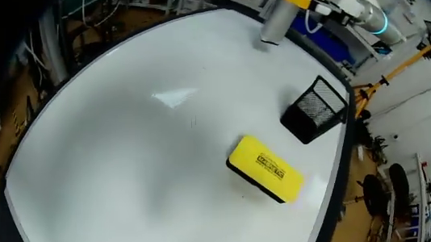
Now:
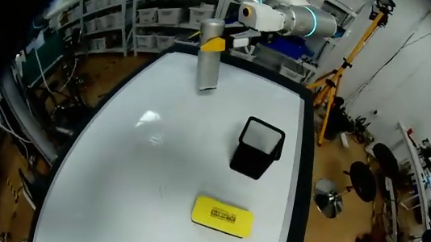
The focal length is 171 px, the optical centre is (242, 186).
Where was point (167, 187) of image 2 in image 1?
[205, 118]
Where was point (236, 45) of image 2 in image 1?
[318, 10]
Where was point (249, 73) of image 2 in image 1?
[304, 51]
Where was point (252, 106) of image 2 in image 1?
[305, 77]
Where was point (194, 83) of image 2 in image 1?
[251, 38]
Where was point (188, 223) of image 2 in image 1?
[222, 167]
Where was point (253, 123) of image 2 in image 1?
[320, 82]
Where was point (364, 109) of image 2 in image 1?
[386, 130]
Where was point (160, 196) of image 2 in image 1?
[193, 125]
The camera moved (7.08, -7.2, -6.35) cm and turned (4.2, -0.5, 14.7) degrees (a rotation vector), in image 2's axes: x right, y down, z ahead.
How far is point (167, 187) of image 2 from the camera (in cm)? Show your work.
Match in image 1: (205, 118)
Lens distortion: too large to triangulate
Depth: about 31.8 cm
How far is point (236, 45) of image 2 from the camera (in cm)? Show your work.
Match in image 1: (318, 10)
Lens distortion: too large to triangulate
Depth: about 25.0 cm
